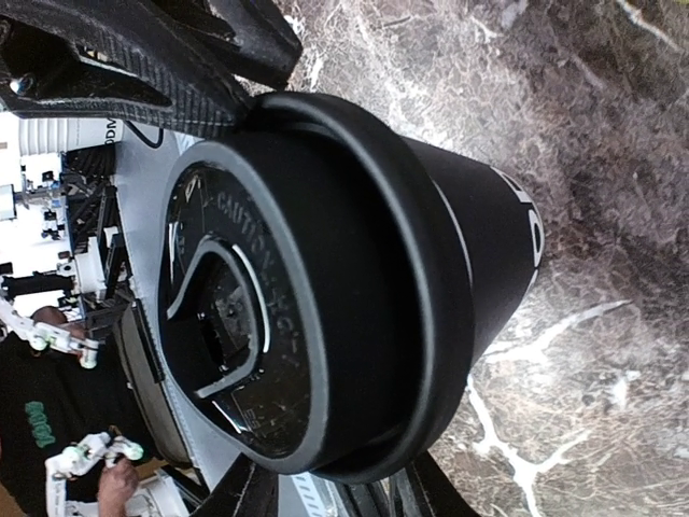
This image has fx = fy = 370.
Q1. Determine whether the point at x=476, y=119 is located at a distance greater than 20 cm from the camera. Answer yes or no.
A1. No

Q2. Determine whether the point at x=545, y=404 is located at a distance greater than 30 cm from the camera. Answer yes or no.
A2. No

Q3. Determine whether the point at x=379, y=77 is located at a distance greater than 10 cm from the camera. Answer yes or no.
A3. Yes

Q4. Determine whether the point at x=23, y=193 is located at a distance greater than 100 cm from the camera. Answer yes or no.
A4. Yes

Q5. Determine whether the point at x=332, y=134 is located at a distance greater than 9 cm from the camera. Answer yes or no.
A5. No

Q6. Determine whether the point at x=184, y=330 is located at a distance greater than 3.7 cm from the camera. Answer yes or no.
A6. Yes

